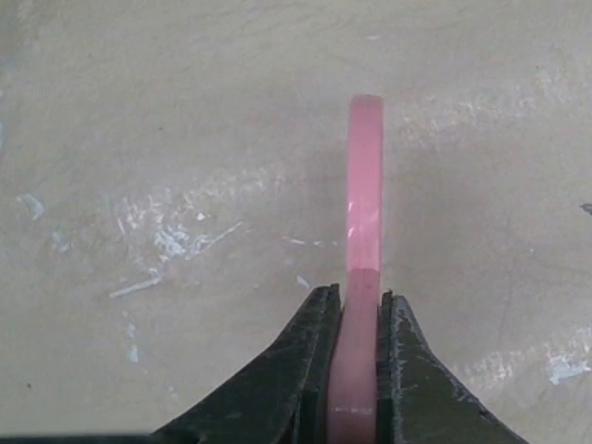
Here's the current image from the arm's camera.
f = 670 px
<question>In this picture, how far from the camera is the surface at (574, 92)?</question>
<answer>30.8 centimetres or so.</answer>
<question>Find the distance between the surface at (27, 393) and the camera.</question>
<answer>I'd say 34.9 centimetres.</answer>
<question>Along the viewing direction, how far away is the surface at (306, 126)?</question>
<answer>The depth is 32.7 centimetres.</answer>
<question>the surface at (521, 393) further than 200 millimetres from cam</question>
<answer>yes</answer>
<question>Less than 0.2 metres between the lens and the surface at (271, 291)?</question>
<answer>no</answer>
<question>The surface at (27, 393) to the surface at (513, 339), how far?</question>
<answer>That's roughly 23.9 centimetres.</answer>
